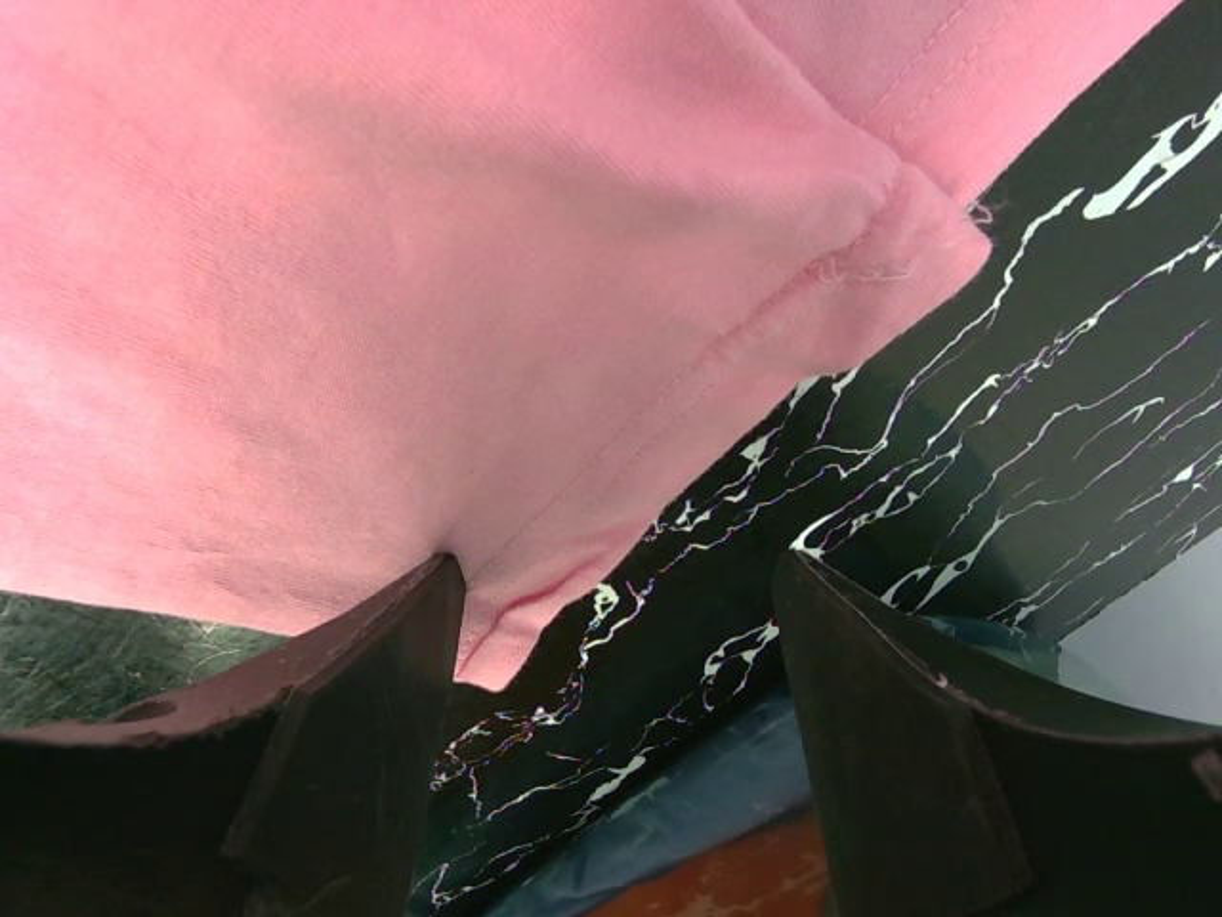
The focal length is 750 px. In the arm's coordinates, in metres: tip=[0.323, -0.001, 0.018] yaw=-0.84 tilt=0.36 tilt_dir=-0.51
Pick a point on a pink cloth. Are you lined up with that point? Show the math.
Pink cloth: pixel (379, 287)
Going straight down, the gripper lands at: (597, 538)
Error right in the picture ≈ -0.030 m
Error up in the picture ≈ 0.062 m
Picture right, in the arm's axes = (cos(yaw), sin(yaw)) = (cos(-0.84), sin(-0.84)) = (0.667, -0.745)
Picture up, in the arm's axes = (-sin(yaw), cos(yaw)) = (0.745, 0.667)
Move = error right × picture right + error up × picture up = -0.030 × (0.667, -0.745) + 0.062 × (0.745, 0.667) = (0.026, 0.064) m
Target = tip + move = (0.323, -0.001) + (0.026, 0.064) = (0.349, 0.063) m
Distance to move = √(0.026² + 0.064²) = 0.069 m
Lined up (within 0.02 m)? 0.069 ≥ 0.02, so no
